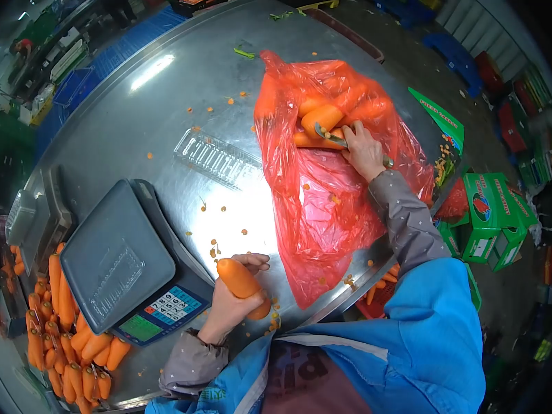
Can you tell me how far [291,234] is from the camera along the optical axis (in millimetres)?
443

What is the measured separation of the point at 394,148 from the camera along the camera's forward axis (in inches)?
16.90

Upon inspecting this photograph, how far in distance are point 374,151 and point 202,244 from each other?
0.44 m

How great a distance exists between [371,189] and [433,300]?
233 millimetres

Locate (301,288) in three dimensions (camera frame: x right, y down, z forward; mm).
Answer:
(61, 184, 455)

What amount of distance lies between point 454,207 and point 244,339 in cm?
98.7

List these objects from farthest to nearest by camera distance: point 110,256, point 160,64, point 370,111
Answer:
point 160,64, point 370,111, point 110,256

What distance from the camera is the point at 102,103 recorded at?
0.52m

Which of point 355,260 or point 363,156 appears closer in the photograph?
point 363,156

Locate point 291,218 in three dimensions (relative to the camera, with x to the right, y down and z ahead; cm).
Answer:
(3.2, 2.4, 44.2)

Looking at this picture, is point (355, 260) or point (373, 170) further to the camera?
point (355, 260)

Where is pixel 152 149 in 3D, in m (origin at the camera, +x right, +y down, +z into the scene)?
(-0.341, -0.165, 0.502)

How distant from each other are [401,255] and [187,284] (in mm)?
409

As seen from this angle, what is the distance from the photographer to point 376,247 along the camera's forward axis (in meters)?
0.47

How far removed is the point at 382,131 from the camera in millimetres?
435

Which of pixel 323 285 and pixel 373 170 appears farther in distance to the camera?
pixel 323 285

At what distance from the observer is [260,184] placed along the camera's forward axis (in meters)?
0.49

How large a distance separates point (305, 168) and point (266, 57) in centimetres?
31.7

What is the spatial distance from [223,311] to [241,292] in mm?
43

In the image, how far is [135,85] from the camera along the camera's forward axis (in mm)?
529

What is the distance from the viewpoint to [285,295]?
469 mm

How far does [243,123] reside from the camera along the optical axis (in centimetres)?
52.3

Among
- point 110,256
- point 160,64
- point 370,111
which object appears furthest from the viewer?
point 160,64
